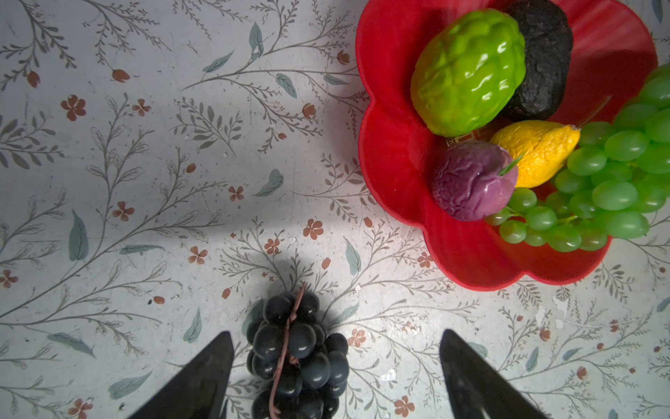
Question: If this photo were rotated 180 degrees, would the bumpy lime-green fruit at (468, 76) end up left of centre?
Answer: yes

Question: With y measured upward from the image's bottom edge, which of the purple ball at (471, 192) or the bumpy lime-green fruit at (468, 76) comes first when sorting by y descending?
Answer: the bumpy lime-green fruit

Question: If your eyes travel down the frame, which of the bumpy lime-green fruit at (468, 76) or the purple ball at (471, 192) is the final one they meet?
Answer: the purple ball

